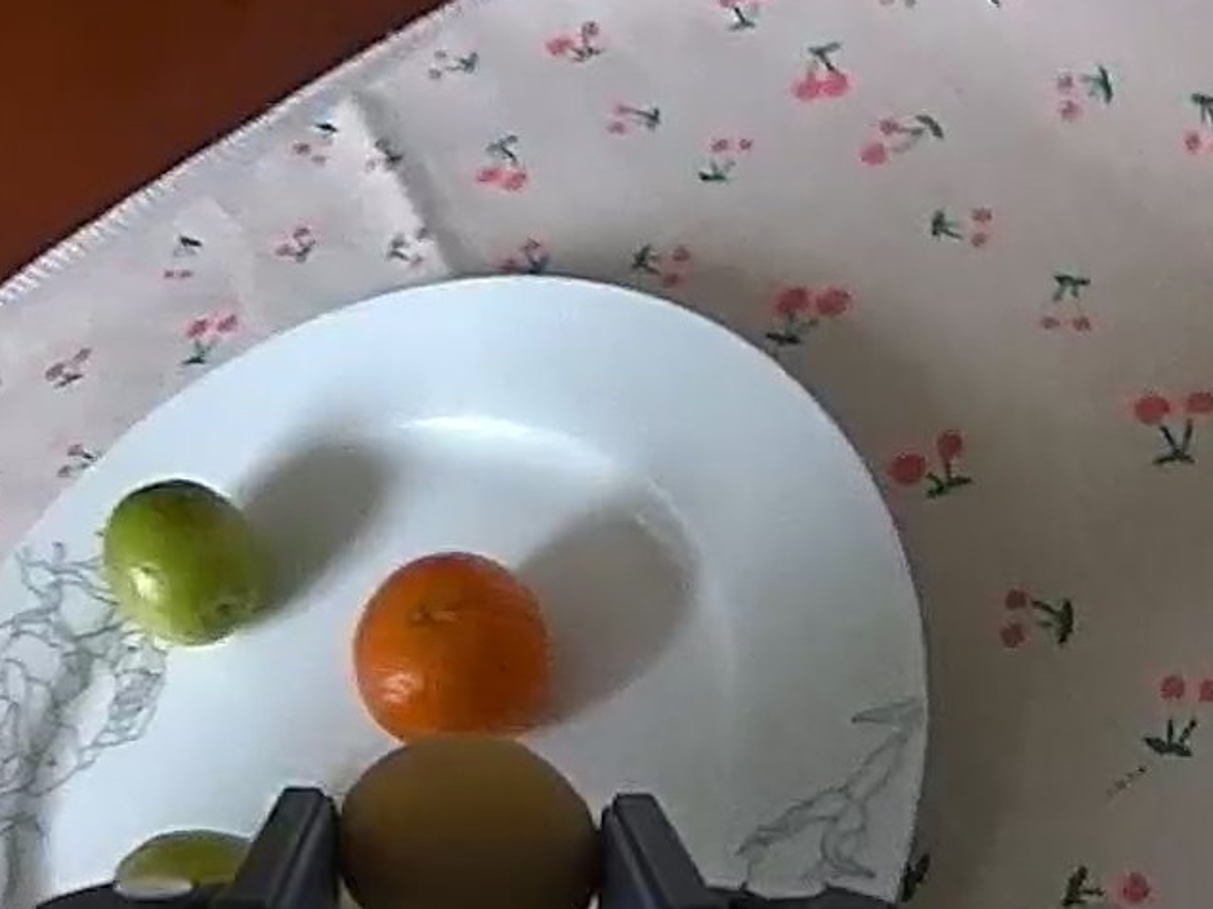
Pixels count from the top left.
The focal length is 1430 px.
Q: The green lime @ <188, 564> would linger in the frame longest under a pan in which direction, left or right?
A: left
Q: If the picture were rotated 90 degrees clockwise, would the green lime appear above or below the orange @ <453, 652>?
A: above
